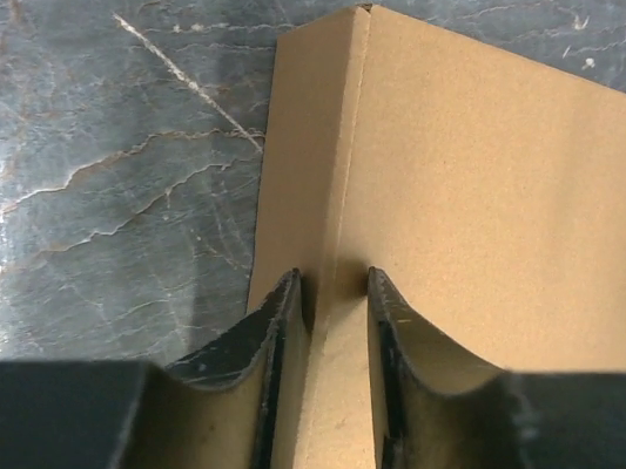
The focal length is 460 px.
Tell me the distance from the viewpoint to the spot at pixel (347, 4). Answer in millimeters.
187 mm
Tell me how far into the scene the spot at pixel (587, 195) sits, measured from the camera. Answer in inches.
7.5 in
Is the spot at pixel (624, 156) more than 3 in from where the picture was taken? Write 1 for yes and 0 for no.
1
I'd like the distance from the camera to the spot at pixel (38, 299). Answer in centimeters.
16.4 cm
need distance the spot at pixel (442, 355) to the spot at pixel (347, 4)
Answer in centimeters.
15.9 cm
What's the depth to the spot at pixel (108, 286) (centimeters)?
17.3 cm
